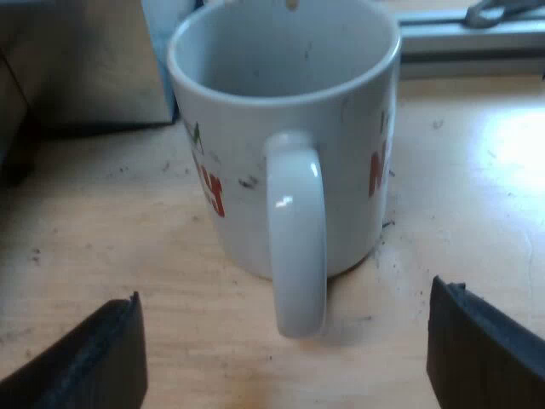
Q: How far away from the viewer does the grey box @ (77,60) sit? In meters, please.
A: It's roughly 0.276 meters from the lens.
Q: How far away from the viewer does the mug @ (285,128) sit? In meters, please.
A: It's roughly 0.167 meters from the lens.
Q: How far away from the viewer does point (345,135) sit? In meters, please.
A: It's roughly 0.175 meters from the lens.
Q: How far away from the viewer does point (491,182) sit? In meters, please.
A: It's roughly 0.261 meters from the lens.
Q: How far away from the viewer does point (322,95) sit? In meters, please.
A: It's roughly 0.164 meters from the lens.
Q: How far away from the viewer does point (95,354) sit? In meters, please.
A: It's roughly 0.084 meters from the lens.
